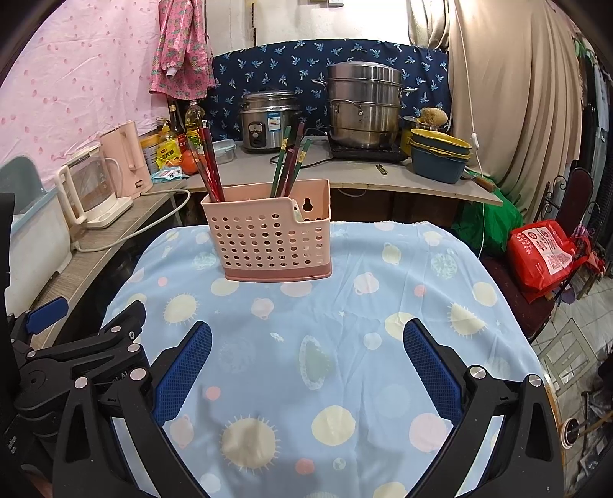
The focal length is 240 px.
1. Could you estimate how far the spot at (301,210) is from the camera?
Roughly 14.9 inches
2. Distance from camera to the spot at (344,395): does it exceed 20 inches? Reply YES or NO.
NO
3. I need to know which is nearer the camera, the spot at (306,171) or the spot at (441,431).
The spot at (441,431)
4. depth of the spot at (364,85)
Roughly 24.2 inches
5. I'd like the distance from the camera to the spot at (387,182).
Roughly 25.6 inches
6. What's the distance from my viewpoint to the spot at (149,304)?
Roughly 13.7 inches
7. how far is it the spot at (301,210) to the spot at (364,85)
Roughly 22.8 inches
